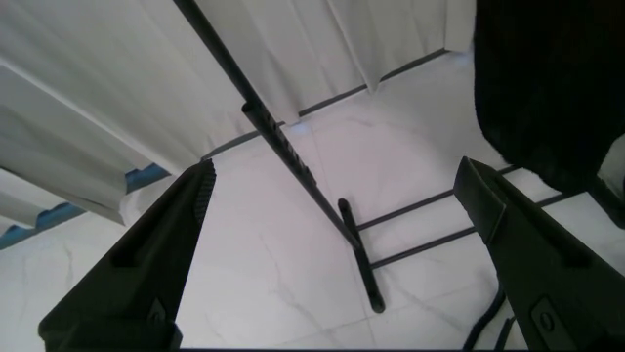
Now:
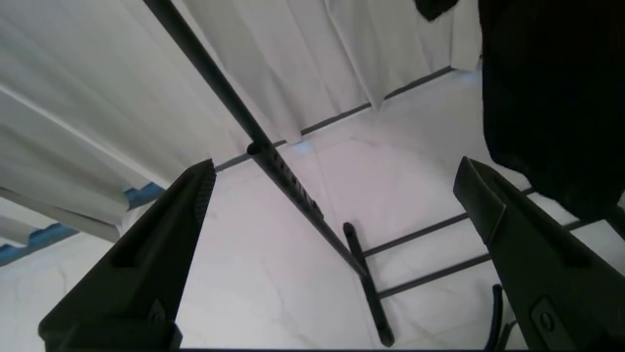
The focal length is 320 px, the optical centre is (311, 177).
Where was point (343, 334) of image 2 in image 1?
[337, 303]
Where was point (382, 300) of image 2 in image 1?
[374, 270]
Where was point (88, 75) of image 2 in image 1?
[91, 55]
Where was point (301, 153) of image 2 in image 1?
[299, 133]
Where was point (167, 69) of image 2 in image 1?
[168, 50]
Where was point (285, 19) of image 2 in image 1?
[282, 0]
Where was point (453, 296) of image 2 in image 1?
[442, 266]
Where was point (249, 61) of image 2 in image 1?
[247, 42]
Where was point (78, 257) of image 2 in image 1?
[83, 237]
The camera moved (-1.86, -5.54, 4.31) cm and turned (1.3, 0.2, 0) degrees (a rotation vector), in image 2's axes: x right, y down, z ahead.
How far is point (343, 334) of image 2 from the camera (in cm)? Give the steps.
In image 1: (337, 303)
Lens distortion: small
Without the rotation = (337, 303) rotated by (-1.3, -0.2, 0) degrees = (336, 311)
Parallax in y = 311 - 334 = -23 px
Pixels from centre = 311 - 177 = 134 px
Depth = (focal length · move down - pixels from centre · move ahead) / parallax = (320 · (-5.54) - 134 · 4.31) / (-23) = (-1772.8 - 577.54) / (-23) = -2350.34 / (-23) = 102.2 cm
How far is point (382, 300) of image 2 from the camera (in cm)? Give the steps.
In image 1: (374, 270)
Lens distortion: small
Without the rotation = (374, 270) rotated by (-1.3, -0.2, 0) degrees = (373, 278)
Parallax in y = 278 - 300 = -22 px
Pixels from centre = 278 - 177 = 101 px
Depth = (focal length · move down - pixels from centre · move ahead) / parallax = (320 · (-5.54) - 101 · 4.31) / (-22) = (-1772.8 - 435.31) / (-22) = -2208.11 / (-22) = 100.4 cm
